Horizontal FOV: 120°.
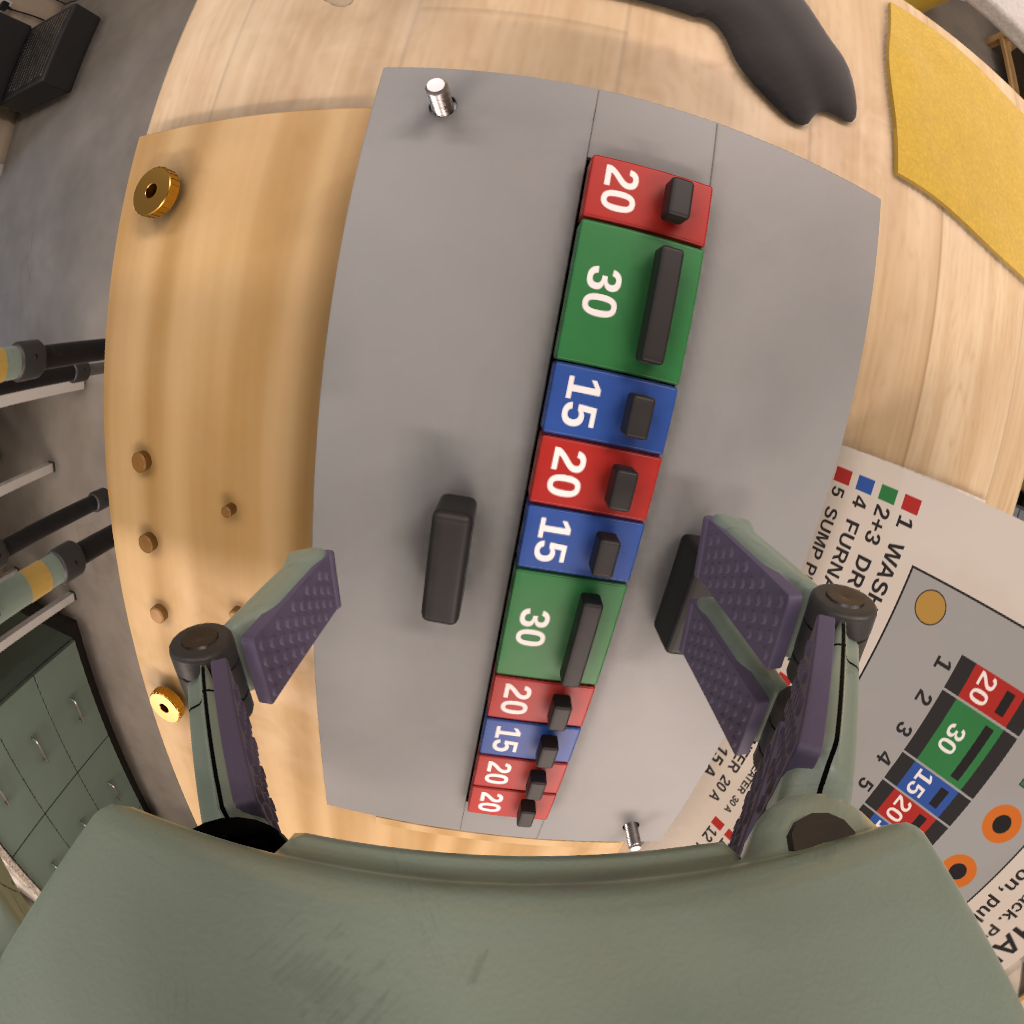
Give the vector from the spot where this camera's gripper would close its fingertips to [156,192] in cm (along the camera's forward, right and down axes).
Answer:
(5.0, -19.8, -20.0)

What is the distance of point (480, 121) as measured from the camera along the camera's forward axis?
0.445 ft

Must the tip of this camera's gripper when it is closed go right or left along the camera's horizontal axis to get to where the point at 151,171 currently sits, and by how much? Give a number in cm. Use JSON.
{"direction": "left", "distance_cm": 20.4}

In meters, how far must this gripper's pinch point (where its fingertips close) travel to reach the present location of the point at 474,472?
0.064

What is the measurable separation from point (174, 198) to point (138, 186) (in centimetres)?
2.9

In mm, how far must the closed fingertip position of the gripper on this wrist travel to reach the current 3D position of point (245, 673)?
71

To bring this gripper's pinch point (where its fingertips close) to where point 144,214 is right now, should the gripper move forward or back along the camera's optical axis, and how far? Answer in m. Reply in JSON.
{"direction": "forward", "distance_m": 0.054}

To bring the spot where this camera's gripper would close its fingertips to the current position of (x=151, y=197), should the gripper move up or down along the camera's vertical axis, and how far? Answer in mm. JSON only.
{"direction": "up", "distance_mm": 198}

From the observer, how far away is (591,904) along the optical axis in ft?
0.093

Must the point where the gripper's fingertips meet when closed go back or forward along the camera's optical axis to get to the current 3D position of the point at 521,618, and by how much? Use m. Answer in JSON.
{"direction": "forward", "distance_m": 0.059}

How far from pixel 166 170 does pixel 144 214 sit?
0.028m

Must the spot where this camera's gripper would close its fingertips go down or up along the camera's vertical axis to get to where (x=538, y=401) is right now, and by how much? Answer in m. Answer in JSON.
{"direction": "up", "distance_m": 0.062}

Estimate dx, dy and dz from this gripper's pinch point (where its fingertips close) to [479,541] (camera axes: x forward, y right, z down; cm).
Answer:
(5.9, -1.3, -1.1)

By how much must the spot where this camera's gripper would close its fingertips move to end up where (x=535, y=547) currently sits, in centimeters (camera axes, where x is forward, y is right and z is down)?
(5.0, 0.8, -1.0)

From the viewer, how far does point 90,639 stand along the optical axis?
135.9cm

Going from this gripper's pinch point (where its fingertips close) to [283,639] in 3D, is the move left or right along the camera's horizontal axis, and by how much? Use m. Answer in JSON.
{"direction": "left", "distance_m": 0.052}

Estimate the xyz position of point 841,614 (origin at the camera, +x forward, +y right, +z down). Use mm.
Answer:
(74, 60, 19)

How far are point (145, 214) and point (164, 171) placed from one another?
0.027m

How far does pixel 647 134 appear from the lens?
13.6cm

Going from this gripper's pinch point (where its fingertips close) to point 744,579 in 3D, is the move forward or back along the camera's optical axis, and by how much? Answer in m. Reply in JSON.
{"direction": "back", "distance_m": 0.026}
